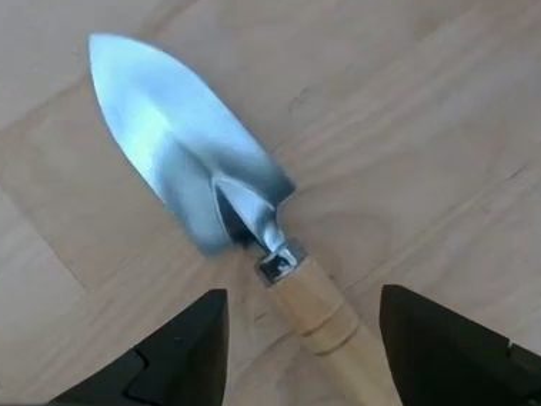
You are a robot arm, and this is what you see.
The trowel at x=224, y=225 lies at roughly 121 millimeters from the camera.
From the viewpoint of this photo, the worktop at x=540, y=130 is 144 millimeters away.
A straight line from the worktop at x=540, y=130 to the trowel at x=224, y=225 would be 101 millimeters long.
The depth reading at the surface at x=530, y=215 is 146 millimeters.
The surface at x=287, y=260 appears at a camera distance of 118 millimeters.
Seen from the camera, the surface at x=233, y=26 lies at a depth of 133 millimeters.
